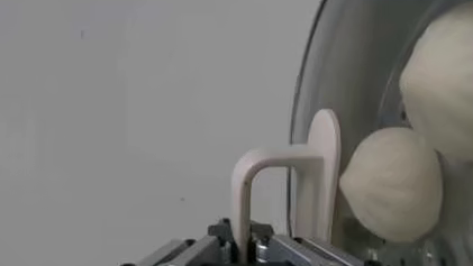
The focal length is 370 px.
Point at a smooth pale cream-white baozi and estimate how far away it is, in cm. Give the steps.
Location: (391, 181)
Opposite edges: (358, 147), (435, 224)
Apparent span = √((435 - 358)² + (224 - 147)²) = 109 px
Real span ≈ 6.7 cm
Distance from the camera = focal length × real span / apparent span = 370 × 6.7 / 109 = 22.7 cm
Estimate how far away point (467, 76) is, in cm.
16.2
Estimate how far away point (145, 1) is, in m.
0.48
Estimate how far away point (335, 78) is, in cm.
27.1
